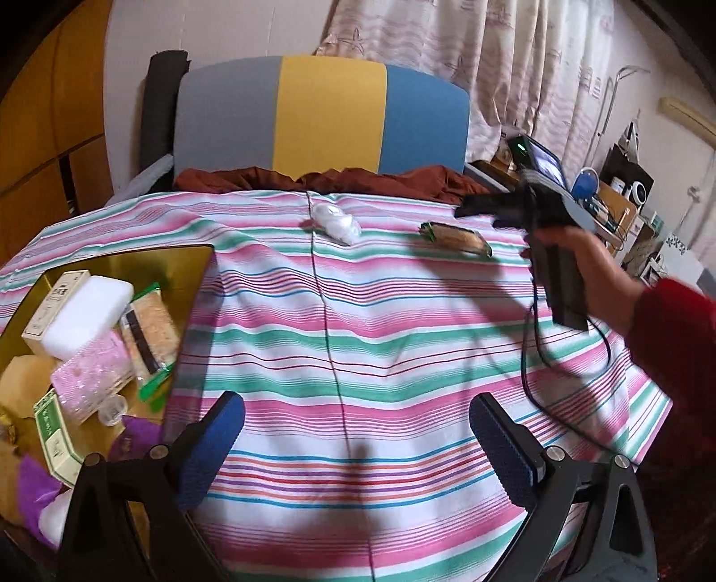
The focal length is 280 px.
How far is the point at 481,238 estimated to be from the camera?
0.382 m

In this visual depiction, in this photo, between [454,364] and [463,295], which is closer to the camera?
[454,364]

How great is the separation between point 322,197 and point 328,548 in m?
0.456

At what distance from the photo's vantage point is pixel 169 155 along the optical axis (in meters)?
0.702

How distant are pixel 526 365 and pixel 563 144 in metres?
1.659

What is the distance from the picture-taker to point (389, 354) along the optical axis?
22.7 cm

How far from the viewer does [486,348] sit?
23.7 cm

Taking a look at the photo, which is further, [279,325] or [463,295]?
[463,295]

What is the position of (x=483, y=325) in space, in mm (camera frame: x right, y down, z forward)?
(131, 12, 261)

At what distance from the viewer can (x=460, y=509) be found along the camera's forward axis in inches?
5.33

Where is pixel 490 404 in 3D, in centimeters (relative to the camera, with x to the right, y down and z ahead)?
(5.2, 3.5, 9.4)

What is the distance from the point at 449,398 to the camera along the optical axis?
195 mm

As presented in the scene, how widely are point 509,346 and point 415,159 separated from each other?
91.0 cm

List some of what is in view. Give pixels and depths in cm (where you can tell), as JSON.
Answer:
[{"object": "white crinkled plastic packet", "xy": [336, 221], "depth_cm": 32.2}, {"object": "gold tray", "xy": [134, 264], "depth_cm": 20.8}, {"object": "tablecloth", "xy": [358, 336], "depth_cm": 23.2}, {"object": "black cable", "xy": [524, 371]}, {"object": "rust-red cloth", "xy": [358, 178], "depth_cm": 46.5}]

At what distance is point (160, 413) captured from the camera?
0.153 m

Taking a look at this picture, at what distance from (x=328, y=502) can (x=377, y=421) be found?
66mm

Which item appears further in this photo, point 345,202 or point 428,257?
point 345,202

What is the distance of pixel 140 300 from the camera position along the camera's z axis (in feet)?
0.655
